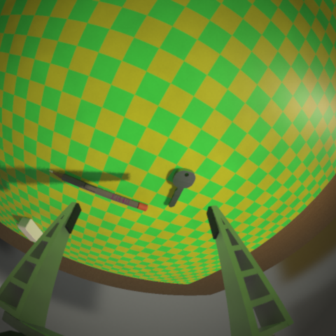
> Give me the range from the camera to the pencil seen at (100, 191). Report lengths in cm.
It's about 14cm away.
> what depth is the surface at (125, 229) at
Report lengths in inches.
It's about 7in away.
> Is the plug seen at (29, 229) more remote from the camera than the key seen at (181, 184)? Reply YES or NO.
YES
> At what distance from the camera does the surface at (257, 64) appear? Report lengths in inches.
The surface at (257, 64) sits about 3in away.
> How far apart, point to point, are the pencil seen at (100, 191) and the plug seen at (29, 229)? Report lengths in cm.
It's about 17cm.
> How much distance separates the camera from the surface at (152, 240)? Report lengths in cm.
About 20cm.
